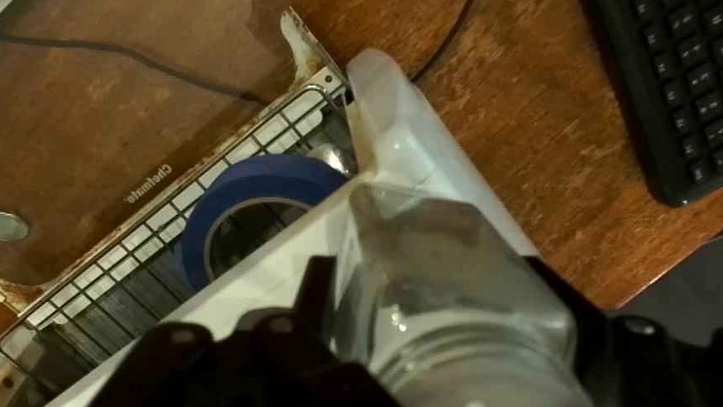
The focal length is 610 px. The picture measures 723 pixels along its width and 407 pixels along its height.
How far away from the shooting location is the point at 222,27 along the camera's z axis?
377 mm

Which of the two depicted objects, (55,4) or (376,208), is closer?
(376,208)

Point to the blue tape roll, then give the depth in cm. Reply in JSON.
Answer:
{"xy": [274, 174], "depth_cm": 31.4}

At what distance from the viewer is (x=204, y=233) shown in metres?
0.324

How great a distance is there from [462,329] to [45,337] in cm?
36.0

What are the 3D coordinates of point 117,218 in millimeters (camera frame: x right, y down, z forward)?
(-167, 11, 406)

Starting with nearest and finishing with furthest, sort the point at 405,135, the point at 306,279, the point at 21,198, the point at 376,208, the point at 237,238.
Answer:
the point at 306,279, the point at 376,208, the point at 405,135, the point at 237,238, the point at 21,198

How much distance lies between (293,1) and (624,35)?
20.1 cm

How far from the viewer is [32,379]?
0.369 m

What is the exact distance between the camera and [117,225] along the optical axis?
40.6 centimetres

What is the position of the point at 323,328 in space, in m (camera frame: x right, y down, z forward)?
(-0.009, 0.028, 0.137)

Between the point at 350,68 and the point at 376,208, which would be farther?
the point at 350,68

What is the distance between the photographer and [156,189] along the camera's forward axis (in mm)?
383

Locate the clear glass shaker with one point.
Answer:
(453,264)

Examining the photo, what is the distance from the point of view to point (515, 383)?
119 mm

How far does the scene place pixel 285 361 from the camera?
0.109 m

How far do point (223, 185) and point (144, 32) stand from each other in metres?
0.128

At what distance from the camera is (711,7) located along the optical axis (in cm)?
38.7

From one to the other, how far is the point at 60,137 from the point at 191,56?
104mm
